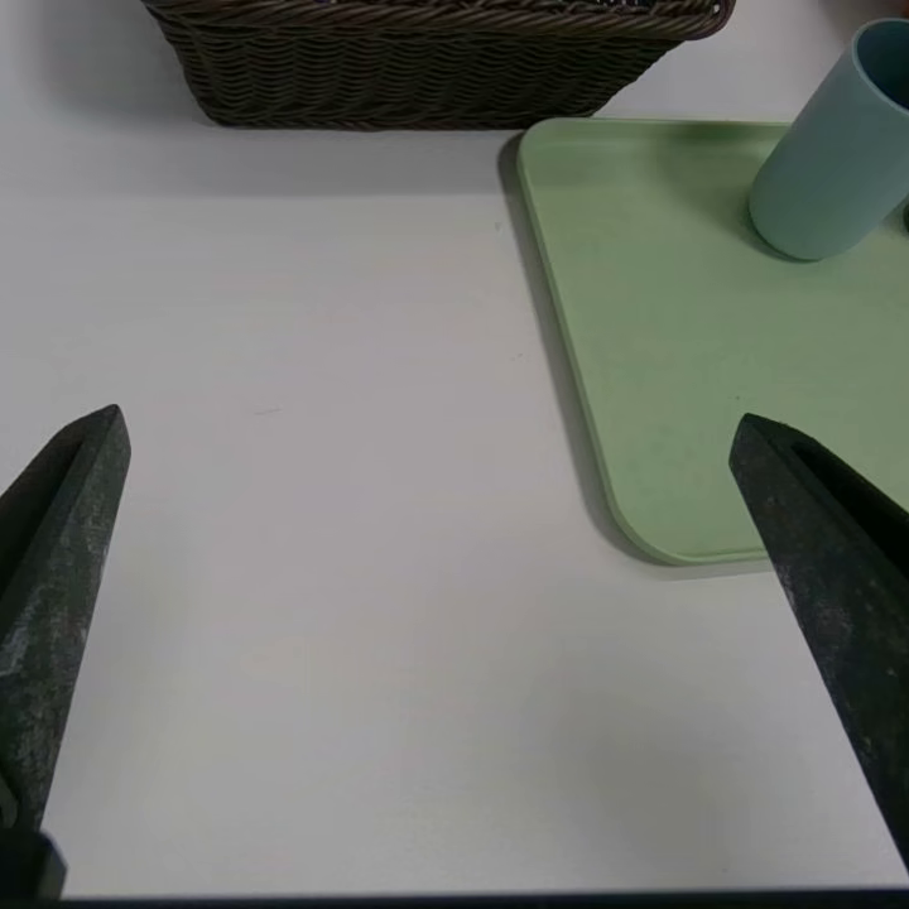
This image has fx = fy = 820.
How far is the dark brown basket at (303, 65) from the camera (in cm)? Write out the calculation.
Real size ≈ 24.1 cm
Edge pixels: (181, 64), (652, 64)
Size in pixels = 652 - 181 = 471 px
Depth = focal length · real size / size in pixels = 820 · 24.1 / 471 = 42.0 cm
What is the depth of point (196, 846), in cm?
28.8
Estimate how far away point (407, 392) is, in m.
0.385
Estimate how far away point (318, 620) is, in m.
0.330
